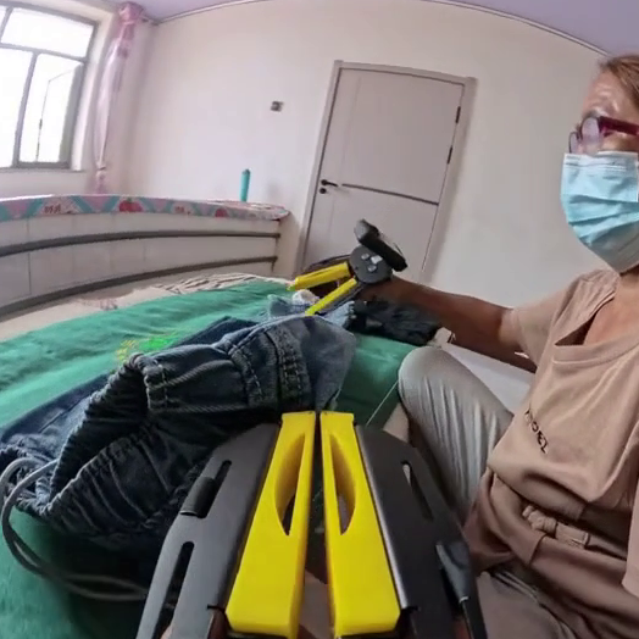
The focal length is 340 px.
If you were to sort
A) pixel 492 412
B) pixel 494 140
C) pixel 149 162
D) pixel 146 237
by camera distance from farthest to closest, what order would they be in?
pixel 149 162 > pixel 494 140 > pixel 146 237 > pixel 492 412

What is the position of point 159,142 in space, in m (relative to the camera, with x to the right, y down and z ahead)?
(-2.067, -2.495, 4.152)

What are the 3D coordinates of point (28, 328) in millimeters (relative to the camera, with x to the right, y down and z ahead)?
(-978, -41, 931)

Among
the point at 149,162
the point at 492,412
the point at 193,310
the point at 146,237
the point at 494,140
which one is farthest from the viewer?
the point at 149,162

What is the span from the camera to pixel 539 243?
3136mm

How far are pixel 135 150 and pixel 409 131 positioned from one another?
11.503 feet

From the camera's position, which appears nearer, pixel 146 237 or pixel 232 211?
pixel 146 237

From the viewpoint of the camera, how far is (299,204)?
400.3 cm

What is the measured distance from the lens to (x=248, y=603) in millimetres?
52

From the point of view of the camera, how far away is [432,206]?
3.601m

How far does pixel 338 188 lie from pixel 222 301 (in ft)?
9.330

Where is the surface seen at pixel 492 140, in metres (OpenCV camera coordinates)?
(1.682, -1.903, 3.097)

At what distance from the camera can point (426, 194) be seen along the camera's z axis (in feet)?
11.757

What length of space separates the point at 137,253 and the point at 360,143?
2.617 meters

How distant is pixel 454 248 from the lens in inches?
137.48

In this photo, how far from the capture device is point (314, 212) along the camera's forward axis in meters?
4.006

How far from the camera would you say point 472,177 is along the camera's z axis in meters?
3.272

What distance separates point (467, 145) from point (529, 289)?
1.590 m

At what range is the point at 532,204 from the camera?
3.091m

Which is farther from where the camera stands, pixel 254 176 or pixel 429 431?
pixel 254 176

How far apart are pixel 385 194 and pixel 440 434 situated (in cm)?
340.5

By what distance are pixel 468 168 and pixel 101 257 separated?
10.909ft

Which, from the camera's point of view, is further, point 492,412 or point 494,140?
point 494,140
